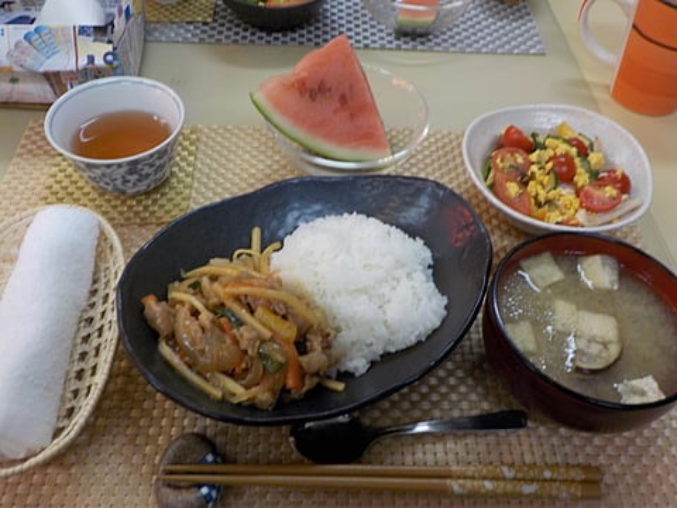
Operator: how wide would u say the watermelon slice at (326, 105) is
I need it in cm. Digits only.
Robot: 9.5
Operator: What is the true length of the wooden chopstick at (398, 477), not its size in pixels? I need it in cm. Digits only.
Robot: 22.8
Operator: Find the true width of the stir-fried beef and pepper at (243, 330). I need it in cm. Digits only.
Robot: 11.7
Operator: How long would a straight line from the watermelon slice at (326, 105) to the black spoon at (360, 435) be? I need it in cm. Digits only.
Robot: 26.1
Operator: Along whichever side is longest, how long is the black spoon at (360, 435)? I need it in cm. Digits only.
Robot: 12.4
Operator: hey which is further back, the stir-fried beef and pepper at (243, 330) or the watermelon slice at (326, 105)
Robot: watermelon slice
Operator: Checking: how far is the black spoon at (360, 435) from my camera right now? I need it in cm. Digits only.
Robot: 50.4
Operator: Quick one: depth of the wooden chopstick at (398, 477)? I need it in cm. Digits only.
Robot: 48.7
